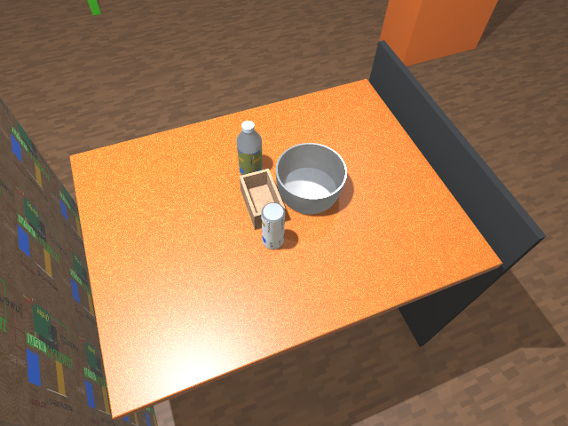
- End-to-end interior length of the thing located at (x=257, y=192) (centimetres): 11.3
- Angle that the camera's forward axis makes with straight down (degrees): 32
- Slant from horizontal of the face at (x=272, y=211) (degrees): 0
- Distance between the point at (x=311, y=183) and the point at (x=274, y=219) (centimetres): 25.5
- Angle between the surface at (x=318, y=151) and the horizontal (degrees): 87
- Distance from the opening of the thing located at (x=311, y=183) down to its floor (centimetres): 8.4
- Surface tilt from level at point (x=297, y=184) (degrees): 0
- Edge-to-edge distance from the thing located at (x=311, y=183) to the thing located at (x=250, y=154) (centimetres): 5.0
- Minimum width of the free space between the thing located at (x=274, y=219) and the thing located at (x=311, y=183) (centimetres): 6.5
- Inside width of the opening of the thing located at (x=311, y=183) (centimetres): 17.0
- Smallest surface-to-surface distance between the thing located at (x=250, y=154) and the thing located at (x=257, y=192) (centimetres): 2.8
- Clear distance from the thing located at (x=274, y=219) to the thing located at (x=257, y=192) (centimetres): 1.7
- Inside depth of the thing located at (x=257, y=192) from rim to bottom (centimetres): 5.6
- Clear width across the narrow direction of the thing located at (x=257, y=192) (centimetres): 6.4
